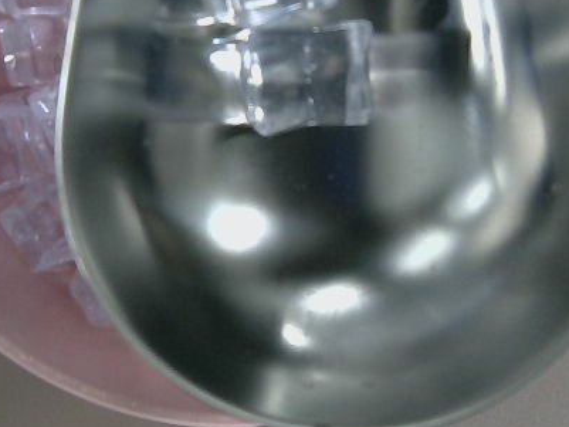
<question>Can you tell how far the surface at <517, 348> is from the camera? A rough figure will do. Reply in plain English.</question>
<answer>It's 11 cm away.</answer>
<question>What's the distance from my viewpoint to the surface at <172, 58>? A rough figure will do. Reply in plain English.</question>
<answer>Looks like 13 cm.</answer>
<question>How far is the surface at <537, 192> away from the surface at <172, 58>? A rough figure will do. Reply in plain English.</question>
<answer>Best guess: 8 cm.</answer>
<question>Could you estimate how far the surface at <121, 294> is from the camera? A rough figure will do. Reply in plain English.</question>
<answer>Looks like 12 cm.</answer>
<question>depth of the surface at <149, 317>
A rough figure will do. Reply in plain English.</question>
<answer>Depth: 12 cm.</answer>
<question>The surface at <185, 302> — depth? A rough figure will do. Reply in plain English.</question>
<answer>12 cm.</answer>
<question>Estimate the camera's range to the surface at <108, 122>. A rough figure will do. Reply in plain English.</question>
<answer>The camera is 12 cm from the surface at <108, 122>.</answer>
